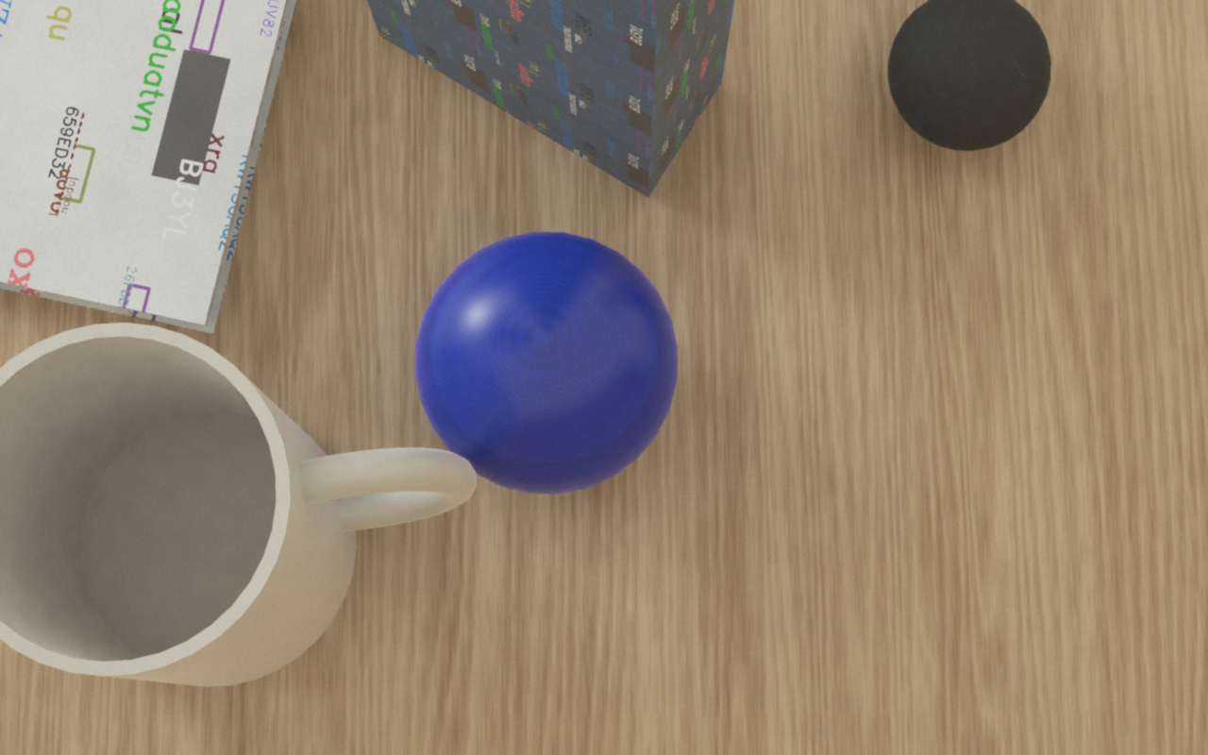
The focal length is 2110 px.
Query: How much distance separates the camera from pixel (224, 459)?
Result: Roughly 56 centimetres
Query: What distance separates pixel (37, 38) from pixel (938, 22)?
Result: Roughly 24 centimetres
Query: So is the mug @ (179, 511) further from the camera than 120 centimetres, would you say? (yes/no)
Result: No
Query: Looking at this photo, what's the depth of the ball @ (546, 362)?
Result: Roughly 50 centimetres
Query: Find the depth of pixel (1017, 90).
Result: Roughly 54 centimetres
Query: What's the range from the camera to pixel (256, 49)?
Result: Roughly 57 centimetres
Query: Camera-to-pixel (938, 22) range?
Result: Roughly 54 centimetres
